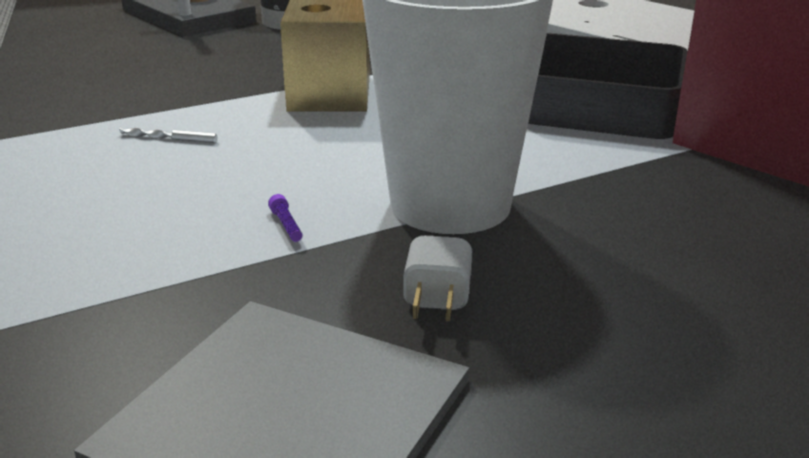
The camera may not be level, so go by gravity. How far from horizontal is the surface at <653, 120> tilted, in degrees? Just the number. 90
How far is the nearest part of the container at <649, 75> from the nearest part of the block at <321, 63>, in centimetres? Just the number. 8.7
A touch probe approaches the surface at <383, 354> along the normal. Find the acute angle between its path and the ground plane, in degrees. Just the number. 90
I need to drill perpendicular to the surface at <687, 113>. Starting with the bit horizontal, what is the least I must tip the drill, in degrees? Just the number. 0
